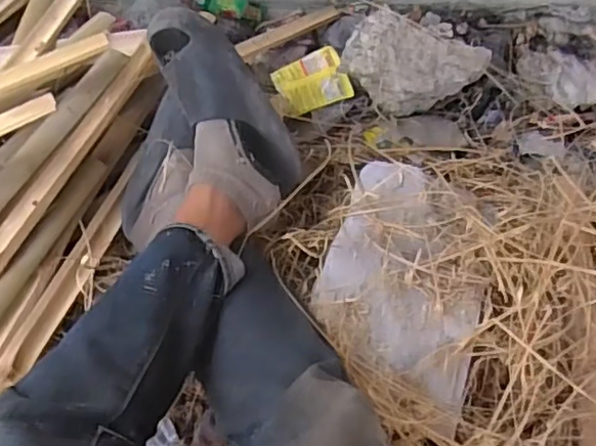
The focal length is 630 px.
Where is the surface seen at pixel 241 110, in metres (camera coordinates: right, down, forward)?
(-0.072, -0.142, 0.803)

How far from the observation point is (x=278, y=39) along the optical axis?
3.751ft

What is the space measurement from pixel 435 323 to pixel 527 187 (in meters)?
0.29

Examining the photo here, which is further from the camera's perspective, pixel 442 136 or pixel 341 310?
pixel 442 136

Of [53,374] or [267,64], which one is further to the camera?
[267,64]

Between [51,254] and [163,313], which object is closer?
[163,313]

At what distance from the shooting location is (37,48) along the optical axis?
0.93 metres

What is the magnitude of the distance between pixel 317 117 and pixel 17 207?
50.3 centimetres

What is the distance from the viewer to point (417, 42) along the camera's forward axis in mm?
1069

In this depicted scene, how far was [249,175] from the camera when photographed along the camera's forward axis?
0.79 metres

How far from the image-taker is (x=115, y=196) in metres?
0.87

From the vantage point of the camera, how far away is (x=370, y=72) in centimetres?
103.0

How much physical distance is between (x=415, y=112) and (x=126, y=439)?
2.465ft

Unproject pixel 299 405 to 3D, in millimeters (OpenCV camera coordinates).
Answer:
(1, 156, 542)

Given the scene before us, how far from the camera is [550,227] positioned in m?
0.81

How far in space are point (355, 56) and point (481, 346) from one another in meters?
0.54

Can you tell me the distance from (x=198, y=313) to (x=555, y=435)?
41.7 centimetres

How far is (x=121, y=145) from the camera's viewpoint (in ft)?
2.94

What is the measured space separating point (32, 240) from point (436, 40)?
715 millimetres

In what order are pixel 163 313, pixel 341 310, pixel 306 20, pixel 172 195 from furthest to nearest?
1. pixel 306 20
2. pixel 172 195
3. pixel 341 310
4. pixel 163 313

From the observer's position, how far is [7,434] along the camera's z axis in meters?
0.48

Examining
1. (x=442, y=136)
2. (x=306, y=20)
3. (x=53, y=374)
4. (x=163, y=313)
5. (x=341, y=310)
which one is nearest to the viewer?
(x=53, y=374)

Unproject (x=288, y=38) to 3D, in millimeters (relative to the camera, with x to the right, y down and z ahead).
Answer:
(-18, -333, 1144)
